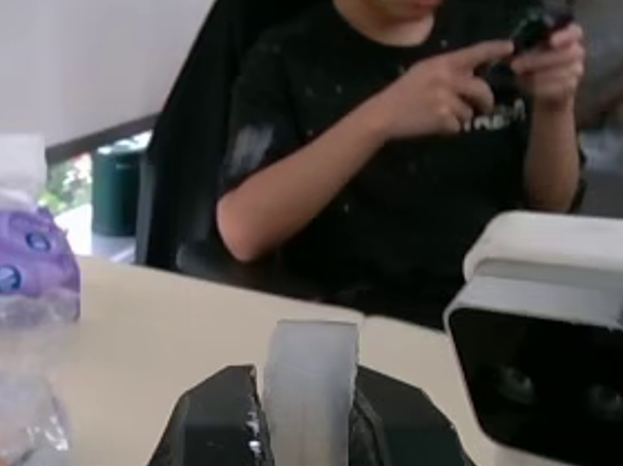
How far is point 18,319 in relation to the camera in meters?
0.48

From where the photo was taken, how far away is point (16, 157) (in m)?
0.61

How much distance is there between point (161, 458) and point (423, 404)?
1.07 inches

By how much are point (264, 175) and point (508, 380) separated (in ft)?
2.90

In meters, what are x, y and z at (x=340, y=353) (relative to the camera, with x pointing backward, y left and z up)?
(-0.094, -0.003, -0.013)

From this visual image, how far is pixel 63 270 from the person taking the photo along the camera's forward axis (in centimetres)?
60.0

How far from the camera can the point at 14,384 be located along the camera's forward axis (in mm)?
428

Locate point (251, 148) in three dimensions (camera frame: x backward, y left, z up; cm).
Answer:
(-110.7, 7.6, 10.3)

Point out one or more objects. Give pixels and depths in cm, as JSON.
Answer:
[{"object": "person", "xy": [407, 81], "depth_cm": 97.6}]

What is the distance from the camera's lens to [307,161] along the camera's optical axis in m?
1.02

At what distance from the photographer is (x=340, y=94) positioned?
44.67 inches

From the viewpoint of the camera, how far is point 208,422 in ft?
0.27

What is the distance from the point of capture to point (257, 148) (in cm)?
110.5

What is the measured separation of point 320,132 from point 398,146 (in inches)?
3.80
